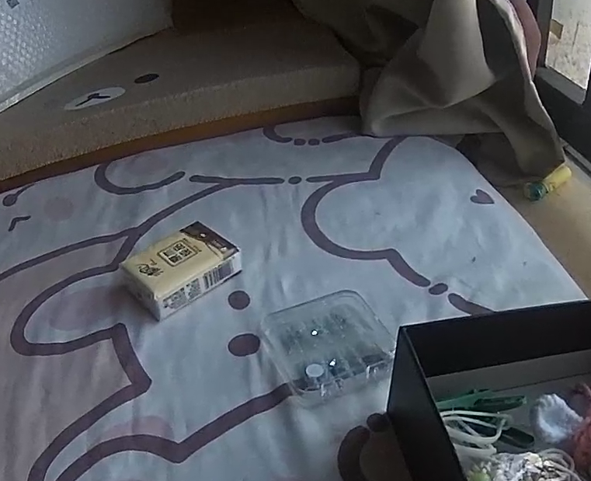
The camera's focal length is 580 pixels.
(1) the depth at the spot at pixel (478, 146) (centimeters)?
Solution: roughly 64.7 cm
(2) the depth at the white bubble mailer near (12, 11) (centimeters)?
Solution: roughly 60.5 cm
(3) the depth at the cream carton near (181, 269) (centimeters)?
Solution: roughly 40.4 cm
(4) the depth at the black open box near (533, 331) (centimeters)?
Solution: roughly 30.6 cm
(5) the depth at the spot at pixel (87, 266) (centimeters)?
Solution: roughly 45.7 cm
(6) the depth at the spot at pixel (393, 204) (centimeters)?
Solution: roughly 50.1 cm
